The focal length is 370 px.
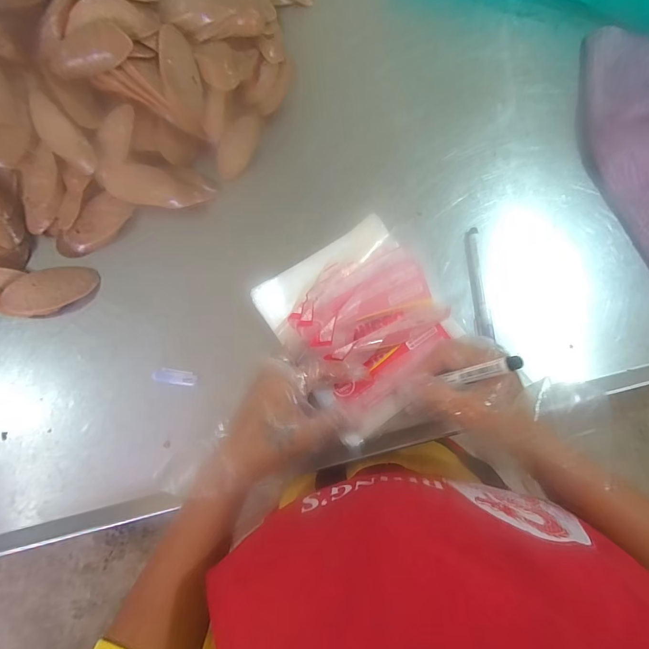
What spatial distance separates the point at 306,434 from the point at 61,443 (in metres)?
0.271

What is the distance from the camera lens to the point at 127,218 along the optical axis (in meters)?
0.428

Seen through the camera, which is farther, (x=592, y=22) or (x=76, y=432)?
(x=592, y=22)

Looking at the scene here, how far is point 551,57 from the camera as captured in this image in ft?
1.446

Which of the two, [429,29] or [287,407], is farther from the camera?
[429,29]

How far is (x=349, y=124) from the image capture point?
0.447m

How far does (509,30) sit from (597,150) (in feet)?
0.649

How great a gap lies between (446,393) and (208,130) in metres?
0.379

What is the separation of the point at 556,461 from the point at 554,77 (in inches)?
18.03

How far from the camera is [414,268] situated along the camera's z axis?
0.336m

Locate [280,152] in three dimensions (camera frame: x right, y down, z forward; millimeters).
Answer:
(-51, -203, 436)

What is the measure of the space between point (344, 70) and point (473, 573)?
0.533m

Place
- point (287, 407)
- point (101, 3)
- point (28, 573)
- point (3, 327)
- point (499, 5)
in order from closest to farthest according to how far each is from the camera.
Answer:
point (287, 407) → point (101, 3) → point (3, 327) → point (499, 5) → point (28, 573)

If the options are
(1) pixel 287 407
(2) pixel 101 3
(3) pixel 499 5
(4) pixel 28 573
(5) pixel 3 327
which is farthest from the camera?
(4) pixel 28 573

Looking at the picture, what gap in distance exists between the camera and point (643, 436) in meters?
1.161

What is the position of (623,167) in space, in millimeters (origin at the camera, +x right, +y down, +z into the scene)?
(339, -178, 394)

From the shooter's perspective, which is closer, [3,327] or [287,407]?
[287,407]

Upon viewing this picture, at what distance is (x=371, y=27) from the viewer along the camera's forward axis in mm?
475

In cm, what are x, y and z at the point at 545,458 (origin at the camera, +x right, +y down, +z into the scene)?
(15.7, 9.5, 24.9)

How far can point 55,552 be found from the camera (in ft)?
3.851

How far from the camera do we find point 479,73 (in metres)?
0.444

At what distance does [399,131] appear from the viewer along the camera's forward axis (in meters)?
0.438

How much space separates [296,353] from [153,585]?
196 mm
